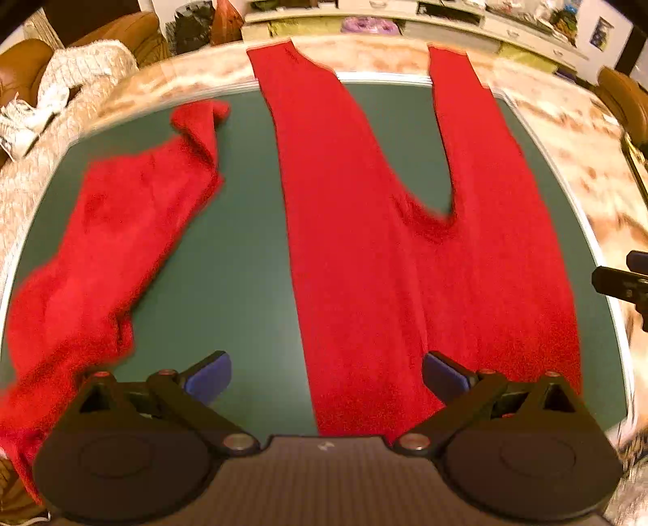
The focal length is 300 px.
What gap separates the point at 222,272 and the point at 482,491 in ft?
0.907

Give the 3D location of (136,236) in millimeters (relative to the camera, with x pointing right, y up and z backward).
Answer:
(-207, 45, -278)

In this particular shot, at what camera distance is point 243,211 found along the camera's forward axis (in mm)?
307

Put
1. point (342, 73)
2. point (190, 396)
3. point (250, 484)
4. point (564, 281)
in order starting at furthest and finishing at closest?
point (342, 73) > point (564, 281) > point (190, 396) > point (250, 484)

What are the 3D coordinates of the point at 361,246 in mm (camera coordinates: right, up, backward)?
(35, 30, -285)

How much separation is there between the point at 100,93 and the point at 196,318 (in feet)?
3.834

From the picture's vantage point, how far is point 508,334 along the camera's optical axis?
0.246 metres

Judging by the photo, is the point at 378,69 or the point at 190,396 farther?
the point at 378,69

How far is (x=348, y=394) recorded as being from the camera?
0.759ft

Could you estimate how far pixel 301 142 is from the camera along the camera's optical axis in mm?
345

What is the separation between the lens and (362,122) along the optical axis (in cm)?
36.2

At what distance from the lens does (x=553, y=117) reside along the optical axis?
0.433m

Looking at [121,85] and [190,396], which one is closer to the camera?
[190,396]

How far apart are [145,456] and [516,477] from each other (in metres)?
0.075

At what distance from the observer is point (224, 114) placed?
0.370 meters

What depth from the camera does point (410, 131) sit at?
359mm

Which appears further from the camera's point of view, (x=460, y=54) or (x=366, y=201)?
(x=460, y=54)

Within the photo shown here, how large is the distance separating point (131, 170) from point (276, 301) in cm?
28.1

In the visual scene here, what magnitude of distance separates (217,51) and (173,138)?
1.277 feet

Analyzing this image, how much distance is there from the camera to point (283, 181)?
12.57 inches

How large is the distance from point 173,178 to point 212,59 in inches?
17.39

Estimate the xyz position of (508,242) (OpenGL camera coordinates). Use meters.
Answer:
(0.204, 0.040, -0.286)

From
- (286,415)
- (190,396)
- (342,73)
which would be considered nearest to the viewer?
(190,396)
